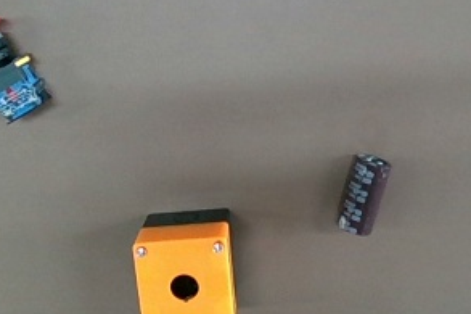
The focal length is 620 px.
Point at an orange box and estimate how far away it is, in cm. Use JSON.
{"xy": [180, 247], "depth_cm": 47.2}
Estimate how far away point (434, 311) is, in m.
0.558
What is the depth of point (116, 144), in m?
0.516
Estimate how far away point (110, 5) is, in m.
0.492
